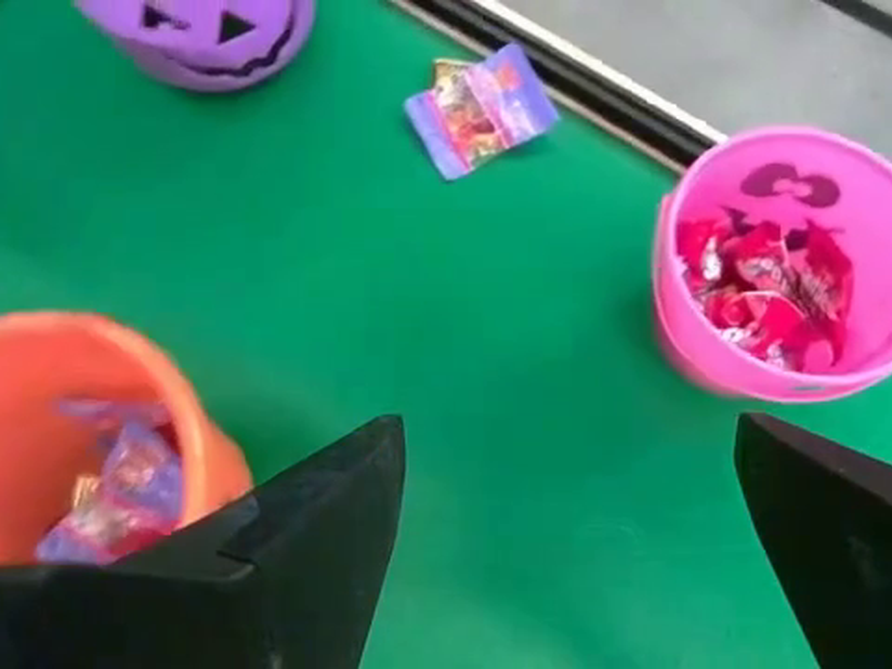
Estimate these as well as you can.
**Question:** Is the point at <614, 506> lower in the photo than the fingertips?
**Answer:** Yep.

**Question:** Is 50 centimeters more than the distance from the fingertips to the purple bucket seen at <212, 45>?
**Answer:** Yep.

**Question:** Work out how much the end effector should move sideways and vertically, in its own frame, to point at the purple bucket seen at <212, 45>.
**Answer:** 21.8 centimeters to the left; 9.7 centimeters up.

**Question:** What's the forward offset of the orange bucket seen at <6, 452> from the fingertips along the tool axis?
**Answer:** 17.7 centimeters.

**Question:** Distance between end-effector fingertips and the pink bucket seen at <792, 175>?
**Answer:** 31.4 centimeters.

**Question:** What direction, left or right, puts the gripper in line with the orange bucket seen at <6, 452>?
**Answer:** Left.

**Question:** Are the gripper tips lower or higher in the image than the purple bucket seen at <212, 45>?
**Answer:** Lower.

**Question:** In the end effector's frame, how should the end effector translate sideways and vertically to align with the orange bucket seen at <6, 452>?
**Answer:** 28.3 centimeters to the left; 11.2 centimeters down.

